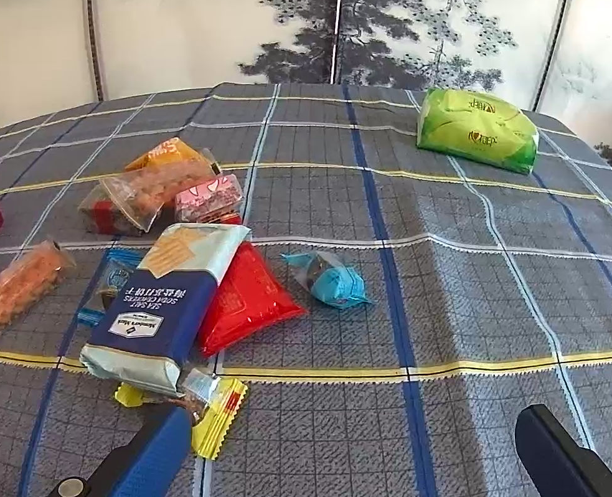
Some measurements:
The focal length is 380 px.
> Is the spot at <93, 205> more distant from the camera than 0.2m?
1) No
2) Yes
2
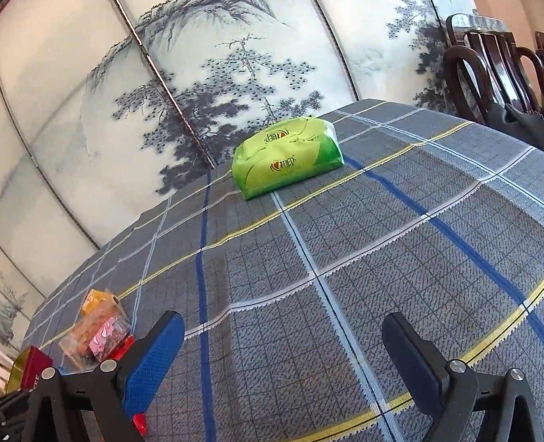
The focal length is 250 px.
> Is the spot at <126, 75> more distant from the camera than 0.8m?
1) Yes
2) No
2
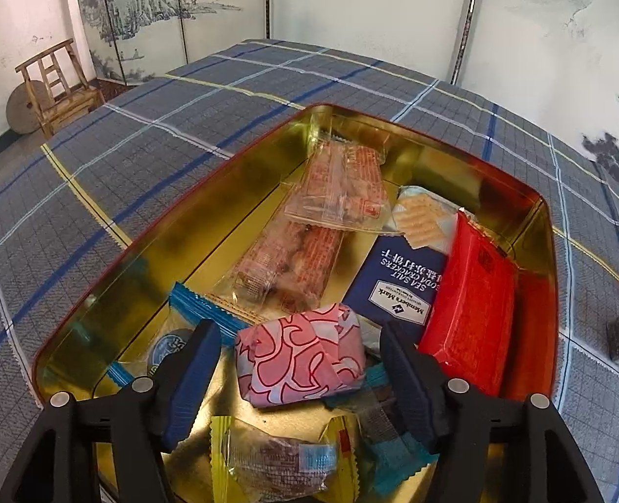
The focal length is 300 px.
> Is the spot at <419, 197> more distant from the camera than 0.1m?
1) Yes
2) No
1
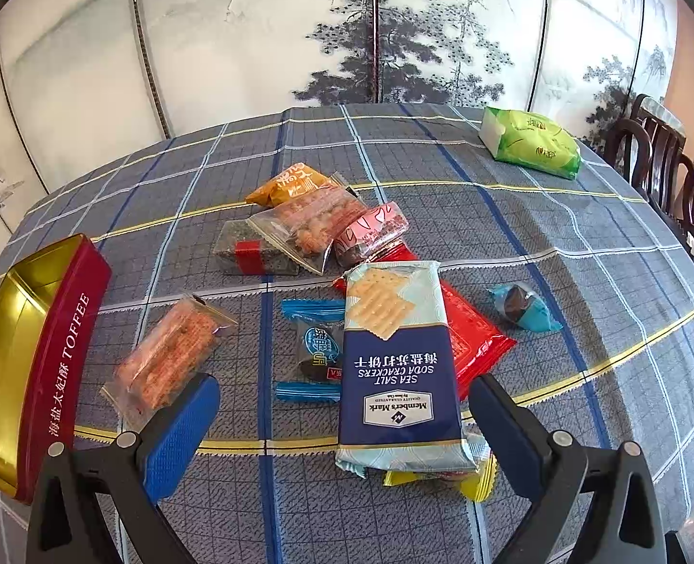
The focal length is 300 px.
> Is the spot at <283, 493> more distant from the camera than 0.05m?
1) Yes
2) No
1
